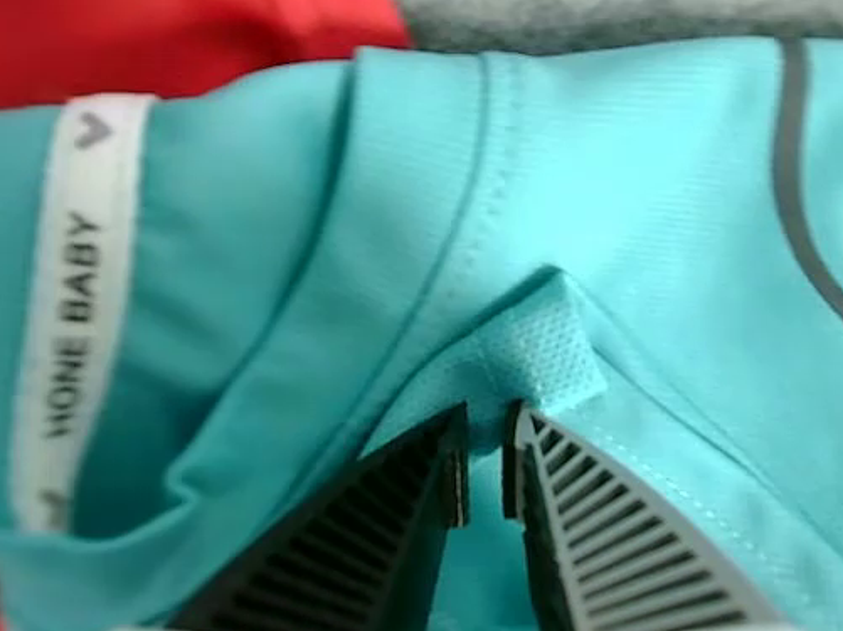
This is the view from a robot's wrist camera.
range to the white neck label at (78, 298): 0.122 m.
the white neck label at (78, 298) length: 0.071 m.
